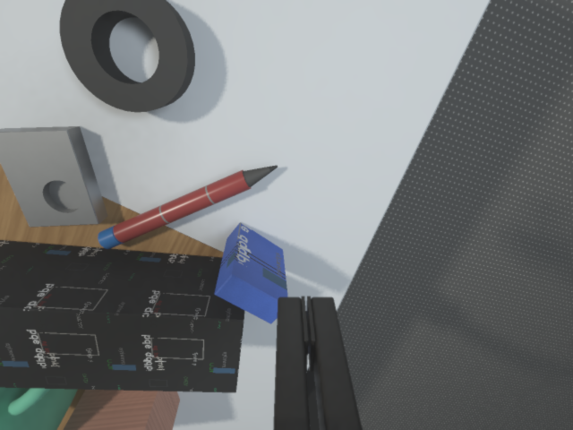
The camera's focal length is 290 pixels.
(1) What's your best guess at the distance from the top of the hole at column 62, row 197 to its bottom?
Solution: 0.6 cm
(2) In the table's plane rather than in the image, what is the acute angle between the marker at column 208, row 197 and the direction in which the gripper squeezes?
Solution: 23°
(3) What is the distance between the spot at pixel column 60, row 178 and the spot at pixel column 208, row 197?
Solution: 8.8 cm
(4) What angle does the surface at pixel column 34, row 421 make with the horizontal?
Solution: 90°
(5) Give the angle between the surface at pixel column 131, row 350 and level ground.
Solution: 0°
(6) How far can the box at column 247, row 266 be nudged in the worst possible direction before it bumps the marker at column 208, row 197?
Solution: 2.2 cm
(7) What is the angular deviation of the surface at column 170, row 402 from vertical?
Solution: 0°
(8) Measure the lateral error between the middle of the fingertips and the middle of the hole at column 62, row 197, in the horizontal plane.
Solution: 13.9 cm
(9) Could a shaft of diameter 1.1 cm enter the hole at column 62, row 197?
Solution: yes
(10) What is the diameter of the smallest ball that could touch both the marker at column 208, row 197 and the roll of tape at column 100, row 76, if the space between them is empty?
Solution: 5.2 cm
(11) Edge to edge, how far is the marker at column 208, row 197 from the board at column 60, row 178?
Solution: 0.6 cm
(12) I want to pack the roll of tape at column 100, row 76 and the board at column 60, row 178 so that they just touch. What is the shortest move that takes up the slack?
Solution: 2.9 cm
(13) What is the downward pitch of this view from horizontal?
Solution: 64°
